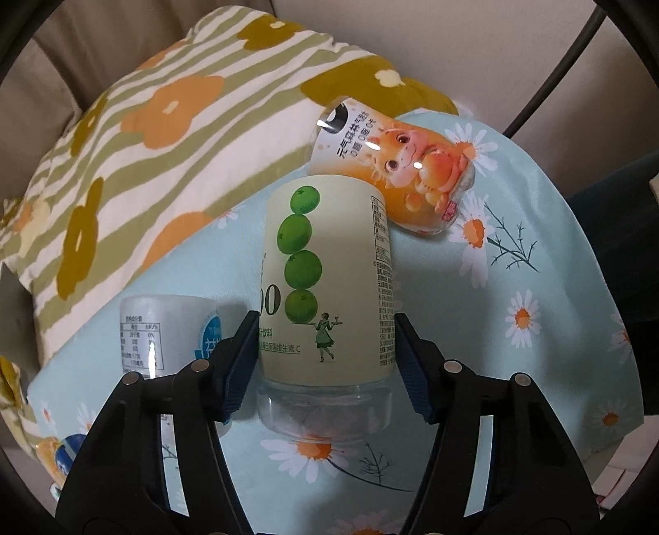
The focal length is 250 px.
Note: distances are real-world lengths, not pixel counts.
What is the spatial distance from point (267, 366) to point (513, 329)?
0.160 metres

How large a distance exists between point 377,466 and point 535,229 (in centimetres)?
20.8

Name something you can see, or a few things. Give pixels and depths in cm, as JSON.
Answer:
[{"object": "orange cartoon-print cup", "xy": [396, 169], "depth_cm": 11.6}, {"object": "striped flower-print quilt", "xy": [164, 136], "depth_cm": 44.4}, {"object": "pale cup", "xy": [325, 280], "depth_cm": 9.0}, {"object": "cloth", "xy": [515, 268], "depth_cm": 14.9}, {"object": "white cup", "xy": [164, 333], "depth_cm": 9.3}]

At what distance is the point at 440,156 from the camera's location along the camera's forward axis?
0.112m

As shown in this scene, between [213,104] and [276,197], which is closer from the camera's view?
[276,197]

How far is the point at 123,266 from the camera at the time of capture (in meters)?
0.329

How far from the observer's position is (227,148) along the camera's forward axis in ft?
1.033

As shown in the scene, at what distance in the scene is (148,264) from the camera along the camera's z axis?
0.299 metres

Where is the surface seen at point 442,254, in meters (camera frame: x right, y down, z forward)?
(0.076, 0.001, 0.155)

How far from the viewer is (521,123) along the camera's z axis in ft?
0.868

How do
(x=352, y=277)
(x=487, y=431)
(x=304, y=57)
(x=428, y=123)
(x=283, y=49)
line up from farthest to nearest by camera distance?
(x=283, y=49) > (x=304, y=57) > (x=428, y=123) > (x=487, y=431) > (x=352, y=277)

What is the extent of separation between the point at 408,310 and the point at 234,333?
0.108 meters

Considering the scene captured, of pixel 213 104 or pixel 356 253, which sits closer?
pixel 356 253

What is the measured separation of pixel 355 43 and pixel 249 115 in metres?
0.595

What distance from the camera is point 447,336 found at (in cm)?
13.9

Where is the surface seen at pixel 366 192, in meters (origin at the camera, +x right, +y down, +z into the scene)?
(0.017, -0.026, 0.106)

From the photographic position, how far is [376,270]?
98mm

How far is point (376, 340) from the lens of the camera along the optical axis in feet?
0.294
